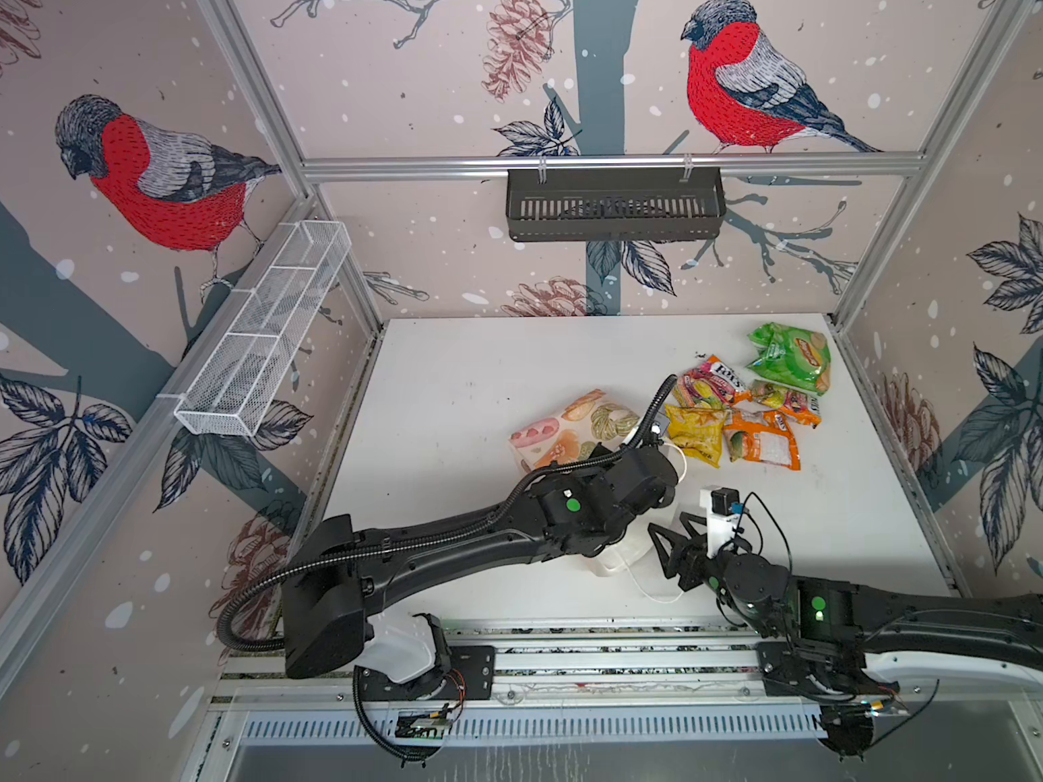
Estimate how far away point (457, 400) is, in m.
1.082
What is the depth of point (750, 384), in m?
1.099
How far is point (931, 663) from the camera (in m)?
0.574
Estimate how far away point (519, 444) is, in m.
0.887
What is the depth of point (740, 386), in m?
1.055
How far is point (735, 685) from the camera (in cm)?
73.3
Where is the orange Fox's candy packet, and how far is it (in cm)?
(767, 437), 97.4 cm
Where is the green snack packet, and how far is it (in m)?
(799, 356), 1.043 m
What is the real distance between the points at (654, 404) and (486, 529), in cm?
21.7
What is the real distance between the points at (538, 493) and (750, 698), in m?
0.503
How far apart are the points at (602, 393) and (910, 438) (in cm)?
65.2
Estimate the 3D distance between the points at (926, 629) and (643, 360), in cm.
73.0
